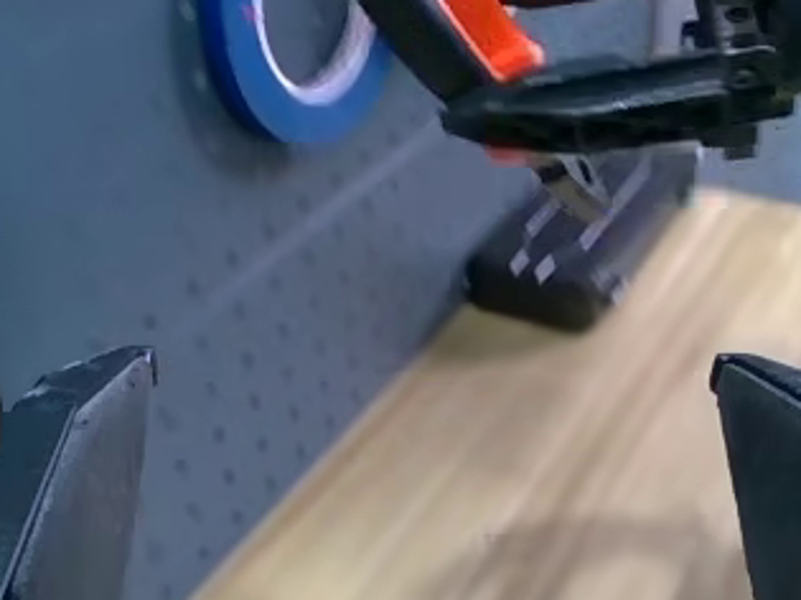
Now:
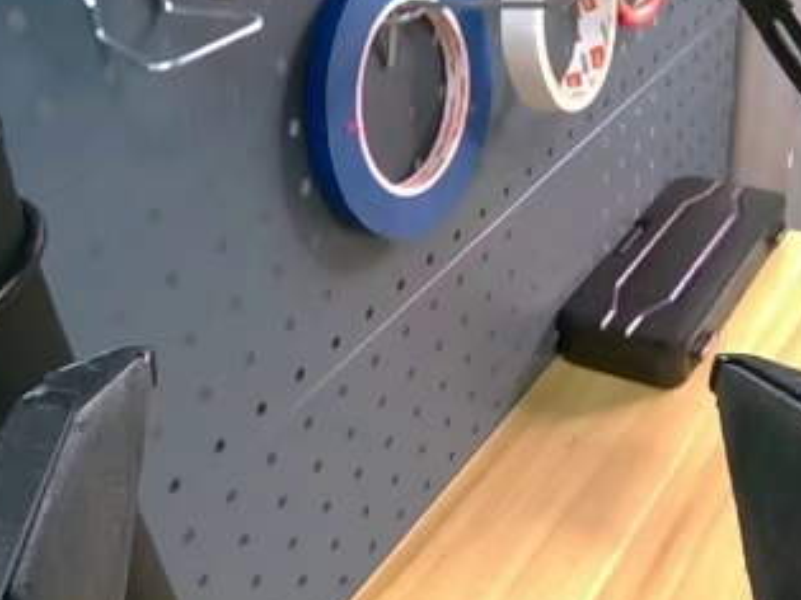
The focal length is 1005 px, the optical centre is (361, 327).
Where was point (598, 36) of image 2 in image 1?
out of view
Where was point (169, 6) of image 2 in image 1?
out of view
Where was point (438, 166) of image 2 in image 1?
[343, 75]
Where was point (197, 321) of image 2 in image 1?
[76, 210]
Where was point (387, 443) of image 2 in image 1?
[288, 373]
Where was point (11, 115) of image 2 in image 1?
out of view
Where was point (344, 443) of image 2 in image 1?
[240, 370]
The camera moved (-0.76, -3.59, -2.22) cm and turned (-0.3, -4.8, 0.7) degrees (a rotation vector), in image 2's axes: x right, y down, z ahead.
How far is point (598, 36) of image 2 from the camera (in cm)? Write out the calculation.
Match in image 1: out of view, so can't triangulate
Estimated depth ≈ 48.7 cm
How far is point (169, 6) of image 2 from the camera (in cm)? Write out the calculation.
Match in image 1: out of view, so can't triangulate
Estimated depth ≈ 30.7 cm
